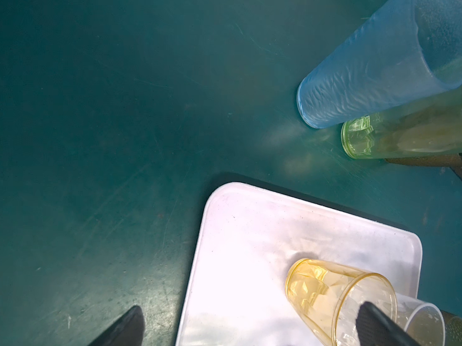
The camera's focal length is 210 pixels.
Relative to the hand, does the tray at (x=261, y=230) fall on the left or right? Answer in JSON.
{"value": "right"}
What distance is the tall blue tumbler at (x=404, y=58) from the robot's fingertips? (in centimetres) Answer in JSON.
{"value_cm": 19}
